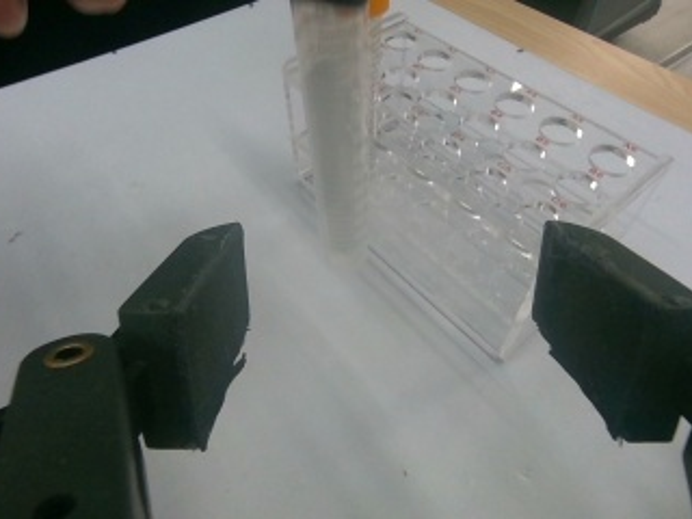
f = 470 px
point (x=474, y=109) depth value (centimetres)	20.3
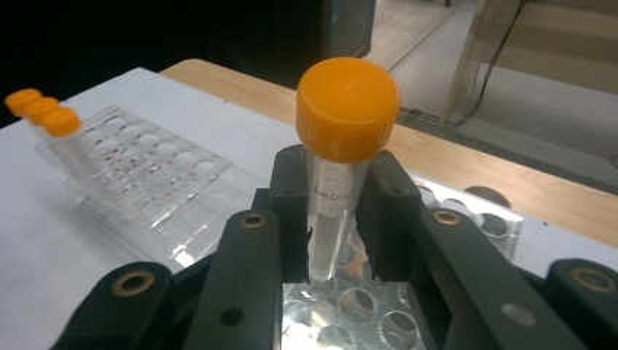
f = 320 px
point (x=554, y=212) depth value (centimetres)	32.5
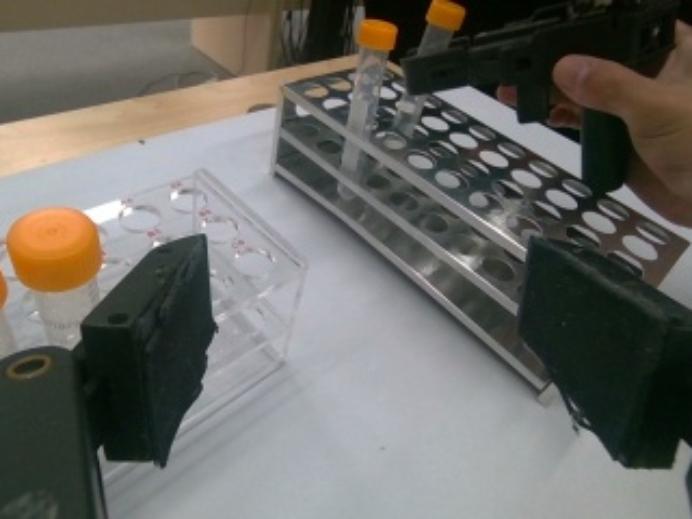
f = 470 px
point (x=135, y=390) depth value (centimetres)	6.6
